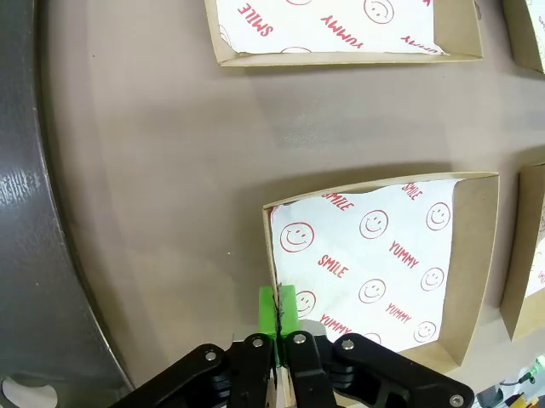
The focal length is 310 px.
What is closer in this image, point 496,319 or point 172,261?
point 172,261

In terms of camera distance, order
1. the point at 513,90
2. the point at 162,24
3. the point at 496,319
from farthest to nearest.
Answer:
1. the point at 496,319
2. the point at 513,90
3. the point at 162,24

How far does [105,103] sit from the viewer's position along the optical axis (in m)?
0.140

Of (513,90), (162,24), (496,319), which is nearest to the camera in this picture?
(162,24)

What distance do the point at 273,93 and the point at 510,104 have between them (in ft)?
0.525

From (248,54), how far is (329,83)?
4.4cm

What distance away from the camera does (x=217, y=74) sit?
142 mm

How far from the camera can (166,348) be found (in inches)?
7.17

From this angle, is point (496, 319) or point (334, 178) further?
point (496, 319)

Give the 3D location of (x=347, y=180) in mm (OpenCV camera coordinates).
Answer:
(40, -15, 161)

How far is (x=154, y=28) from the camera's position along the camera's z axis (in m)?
0.132

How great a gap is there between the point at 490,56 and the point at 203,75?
17.8 centimetres

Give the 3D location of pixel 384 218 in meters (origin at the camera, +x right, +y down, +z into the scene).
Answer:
(0.062, 0.006, 0.164)

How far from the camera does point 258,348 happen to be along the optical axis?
0.338 feet

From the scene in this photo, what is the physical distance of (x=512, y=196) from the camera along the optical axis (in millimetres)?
173

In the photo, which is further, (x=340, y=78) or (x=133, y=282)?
(x=133, y=282)

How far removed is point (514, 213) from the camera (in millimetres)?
177

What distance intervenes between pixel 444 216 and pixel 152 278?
177 mm

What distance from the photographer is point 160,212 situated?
0.519ft

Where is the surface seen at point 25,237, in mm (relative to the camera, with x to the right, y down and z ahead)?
(-158, 19, 152)

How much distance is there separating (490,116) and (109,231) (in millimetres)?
242

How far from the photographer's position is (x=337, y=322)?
0.571 ft

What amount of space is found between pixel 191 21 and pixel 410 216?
0.523 feet
